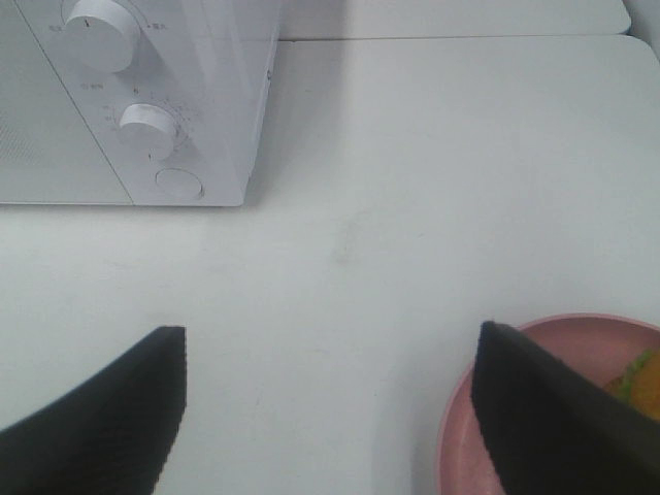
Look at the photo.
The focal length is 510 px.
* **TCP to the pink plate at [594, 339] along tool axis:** 19 cm
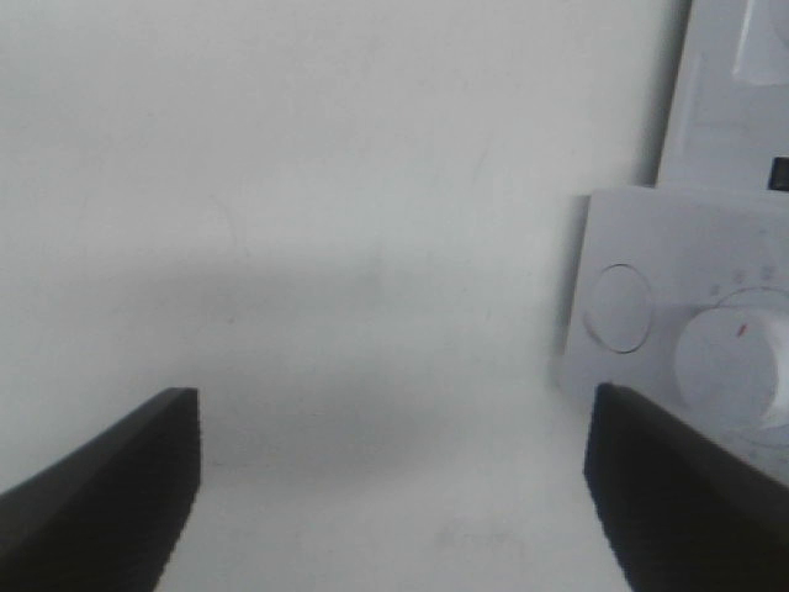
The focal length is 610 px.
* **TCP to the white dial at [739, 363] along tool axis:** 6 cm
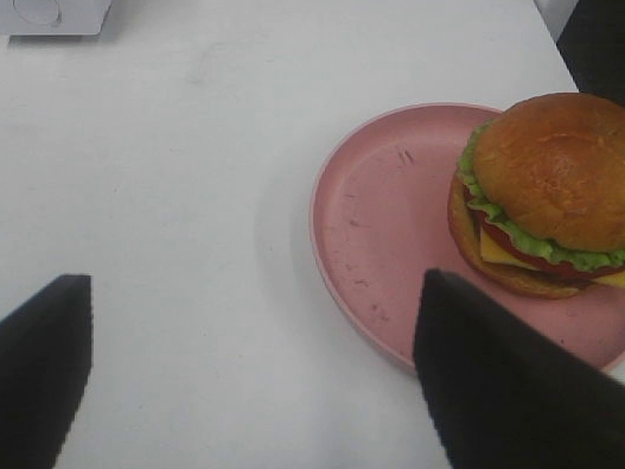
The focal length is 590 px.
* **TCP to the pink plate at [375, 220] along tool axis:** 26 cm
